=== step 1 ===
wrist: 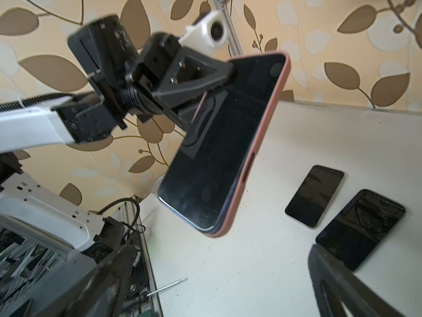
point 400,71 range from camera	16 inches.
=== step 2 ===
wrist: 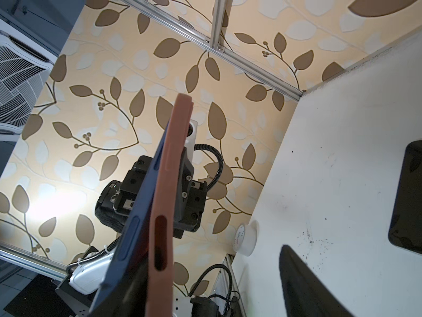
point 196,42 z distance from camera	30 inches.
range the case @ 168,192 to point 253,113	30 inches.
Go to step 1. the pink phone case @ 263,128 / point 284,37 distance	25 inches.
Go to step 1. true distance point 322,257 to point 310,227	13 inches.
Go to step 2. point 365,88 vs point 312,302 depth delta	13 inches.
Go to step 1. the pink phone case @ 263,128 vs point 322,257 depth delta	2 inches.
